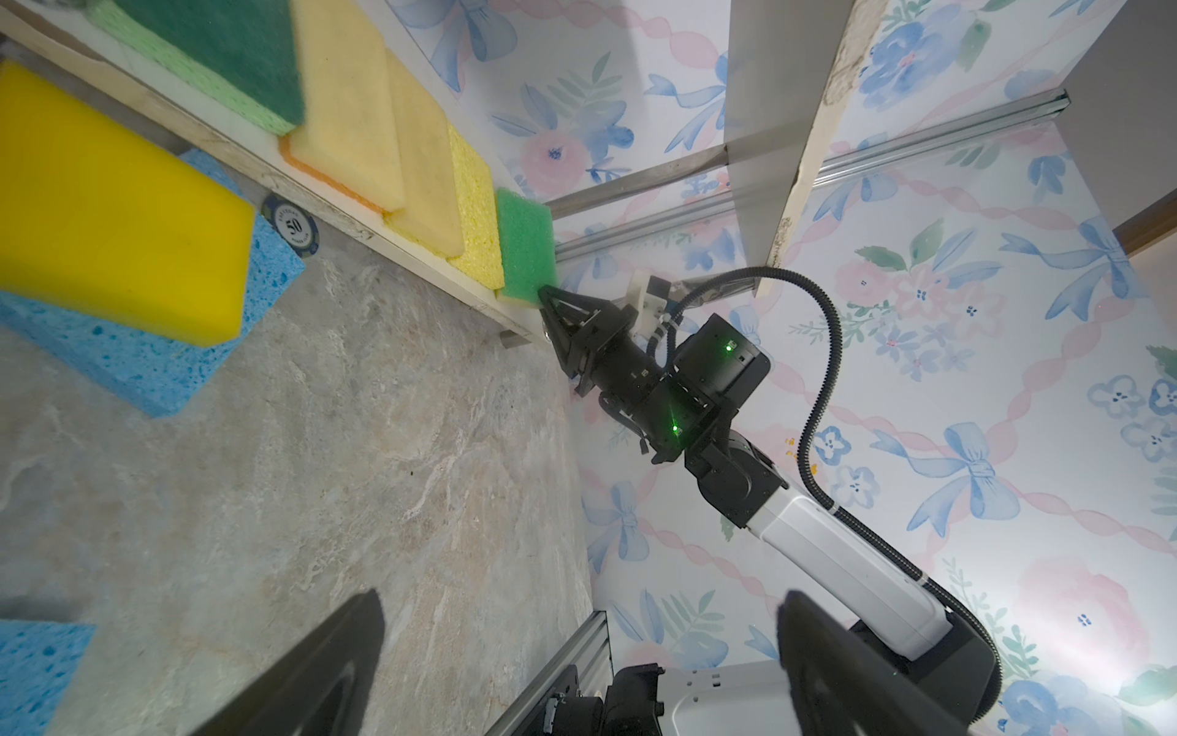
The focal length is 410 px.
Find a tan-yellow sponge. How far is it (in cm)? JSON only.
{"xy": [480, 262], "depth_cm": 37.8}
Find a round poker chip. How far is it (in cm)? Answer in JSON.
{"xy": [296, 226], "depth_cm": 28.6}
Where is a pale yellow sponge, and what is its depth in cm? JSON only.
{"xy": [423, 221], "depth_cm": 28.9}
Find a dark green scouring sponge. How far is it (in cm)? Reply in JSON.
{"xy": [222, 44], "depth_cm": 17.2}
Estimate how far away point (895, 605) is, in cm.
36.3
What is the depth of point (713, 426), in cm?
37.8
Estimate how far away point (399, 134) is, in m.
0.280
